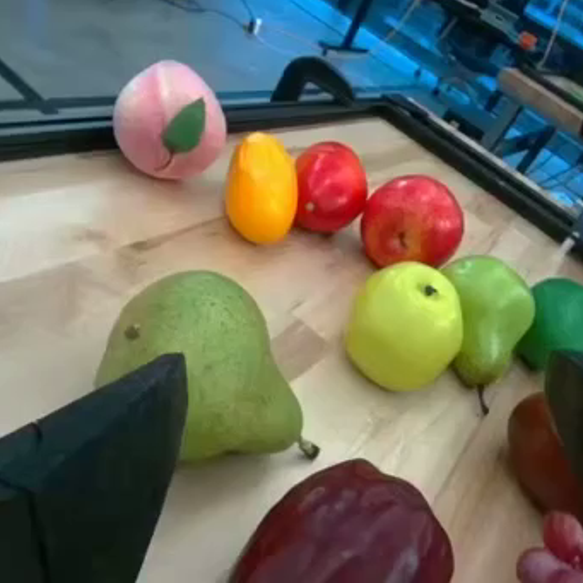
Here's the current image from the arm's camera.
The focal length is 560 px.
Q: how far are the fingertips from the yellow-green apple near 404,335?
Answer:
0.210 meters
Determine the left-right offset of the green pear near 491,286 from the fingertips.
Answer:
0.108 meters right
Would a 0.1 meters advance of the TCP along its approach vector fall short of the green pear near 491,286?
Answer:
yes
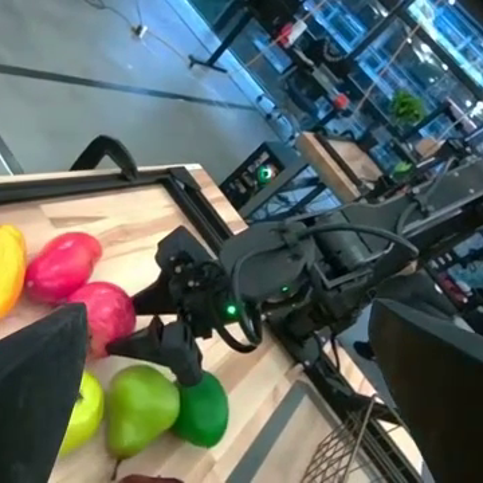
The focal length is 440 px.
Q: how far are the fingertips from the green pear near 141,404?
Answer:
0.353 meters
